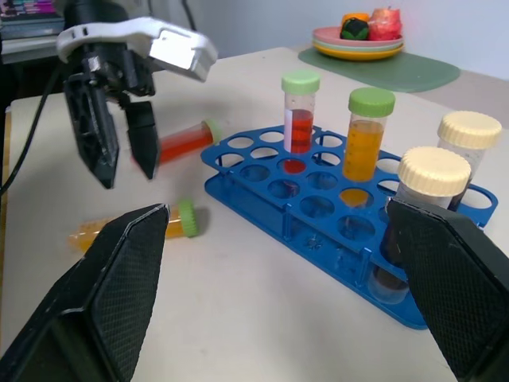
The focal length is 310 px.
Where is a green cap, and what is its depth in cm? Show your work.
Position in the image: (374, 103)
Edge pixels: (349, 102), (394, 102)
Size in pixels = 394 - 349 = 45 px
Actual size ≈ 3.2 cm
Distance from the camera = focal length · actual size / size in pixels = 310 · 3.2 / 45 = 22.0 cm
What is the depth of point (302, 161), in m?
0.301
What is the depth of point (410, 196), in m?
0.170
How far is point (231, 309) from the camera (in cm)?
22.8
